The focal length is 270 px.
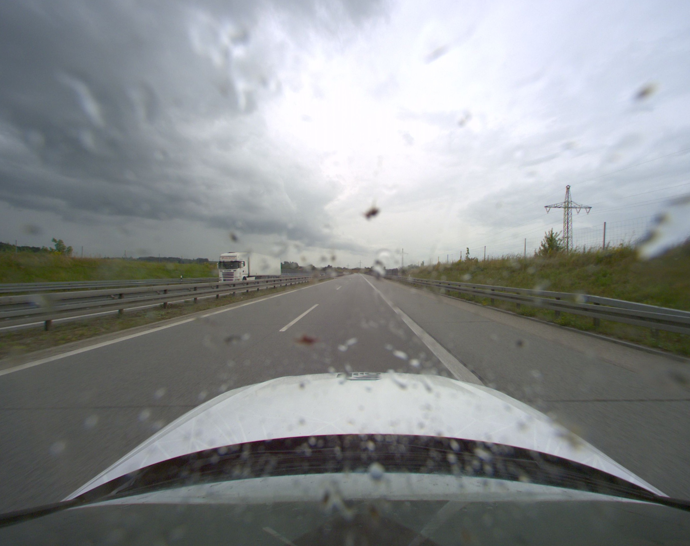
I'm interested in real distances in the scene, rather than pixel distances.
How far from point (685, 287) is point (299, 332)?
983 centimetres

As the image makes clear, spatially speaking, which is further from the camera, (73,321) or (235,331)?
(73,321)

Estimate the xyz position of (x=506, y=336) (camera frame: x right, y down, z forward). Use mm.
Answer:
(3700, 1434, 6034)

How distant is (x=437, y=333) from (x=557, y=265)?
10029mm

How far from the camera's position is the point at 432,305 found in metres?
12.0

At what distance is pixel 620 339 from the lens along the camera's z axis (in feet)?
18.7

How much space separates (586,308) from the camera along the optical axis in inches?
262

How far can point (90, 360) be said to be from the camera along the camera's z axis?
16.8ft

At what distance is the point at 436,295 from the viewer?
1714cm

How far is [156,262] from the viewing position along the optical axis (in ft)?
117

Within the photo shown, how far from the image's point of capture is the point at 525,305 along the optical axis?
1025 cm

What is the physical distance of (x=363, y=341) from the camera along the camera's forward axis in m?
5.98

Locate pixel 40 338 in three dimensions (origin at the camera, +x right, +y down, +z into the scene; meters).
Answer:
(-6.87, 1.46, 6.38)

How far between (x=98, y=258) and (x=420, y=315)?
33.1m

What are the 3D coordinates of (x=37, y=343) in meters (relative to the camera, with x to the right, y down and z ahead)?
(-6.58, 1.50, 6.07)

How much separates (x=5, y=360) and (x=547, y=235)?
96.6ft

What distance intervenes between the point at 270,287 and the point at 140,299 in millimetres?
16025

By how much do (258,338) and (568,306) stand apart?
830 cm

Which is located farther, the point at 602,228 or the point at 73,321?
the point at 602,228

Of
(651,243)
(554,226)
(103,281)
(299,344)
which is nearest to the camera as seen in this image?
(299,344)

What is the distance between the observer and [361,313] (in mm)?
10075

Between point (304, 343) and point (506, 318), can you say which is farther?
point (506, 318)

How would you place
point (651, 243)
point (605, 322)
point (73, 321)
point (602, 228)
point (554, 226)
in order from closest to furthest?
point (605, 322)
point (73, 321)
point (651, 243)
point (602, 228)
point (554, 226)
